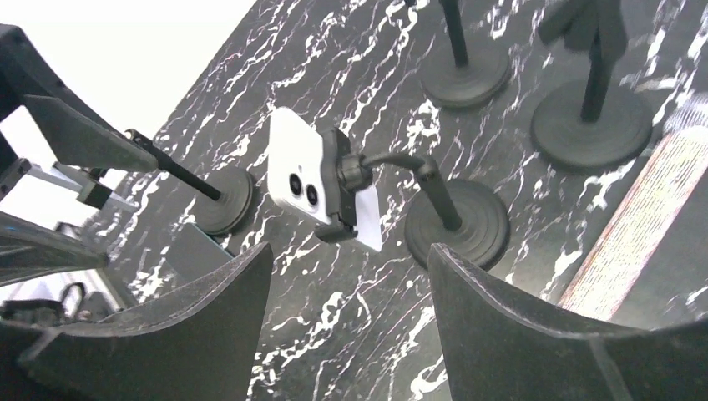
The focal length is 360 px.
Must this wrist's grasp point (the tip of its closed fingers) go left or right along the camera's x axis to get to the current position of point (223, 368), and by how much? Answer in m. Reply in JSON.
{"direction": "left", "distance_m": 0.032}

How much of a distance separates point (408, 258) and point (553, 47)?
0.311 meters

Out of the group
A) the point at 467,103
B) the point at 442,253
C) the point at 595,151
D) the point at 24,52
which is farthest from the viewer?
the point at 467,103

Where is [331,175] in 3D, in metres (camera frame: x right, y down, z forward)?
(-0.016, -0.019, 0.240)

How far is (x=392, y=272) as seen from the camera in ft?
1.347

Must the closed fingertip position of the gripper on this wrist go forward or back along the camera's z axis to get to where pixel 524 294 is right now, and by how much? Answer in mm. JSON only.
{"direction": "back", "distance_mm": 56}

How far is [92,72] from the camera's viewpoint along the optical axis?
25.41 inches

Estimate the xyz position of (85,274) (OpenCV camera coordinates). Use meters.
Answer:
(-0.459, 0.120, 0.609)

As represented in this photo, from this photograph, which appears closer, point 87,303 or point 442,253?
point 442,253

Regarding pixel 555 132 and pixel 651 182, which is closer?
pixel 651 182

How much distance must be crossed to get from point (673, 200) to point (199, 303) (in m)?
0.369

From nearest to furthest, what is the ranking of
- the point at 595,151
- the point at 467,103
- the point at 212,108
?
the point at 595,151
the point at 467,103
the point at 212,108

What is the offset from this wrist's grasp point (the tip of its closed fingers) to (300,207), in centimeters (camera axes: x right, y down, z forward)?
(-3.1, -1.8, 6.8)

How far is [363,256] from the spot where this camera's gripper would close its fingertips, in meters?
0.287

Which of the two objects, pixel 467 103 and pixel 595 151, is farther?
pixel 467 103

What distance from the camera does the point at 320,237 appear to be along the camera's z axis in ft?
0.805

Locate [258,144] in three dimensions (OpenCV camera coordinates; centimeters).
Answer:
(-15.5, -9.7, 58.2)

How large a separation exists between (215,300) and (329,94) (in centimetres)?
50.8

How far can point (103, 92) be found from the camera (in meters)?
0.672

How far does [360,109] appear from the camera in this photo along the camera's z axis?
52.1 cm

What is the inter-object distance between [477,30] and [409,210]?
272 millimetres

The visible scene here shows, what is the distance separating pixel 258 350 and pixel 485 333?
0.415 meters

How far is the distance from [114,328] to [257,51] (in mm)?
704

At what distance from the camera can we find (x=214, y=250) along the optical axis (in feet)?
1.714

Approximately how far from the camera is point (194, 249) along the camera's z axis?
0.541m

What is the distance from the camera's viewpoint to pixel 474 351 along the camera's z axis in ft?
0.305

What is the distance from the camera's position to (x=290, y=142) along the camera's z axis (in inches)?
8.98
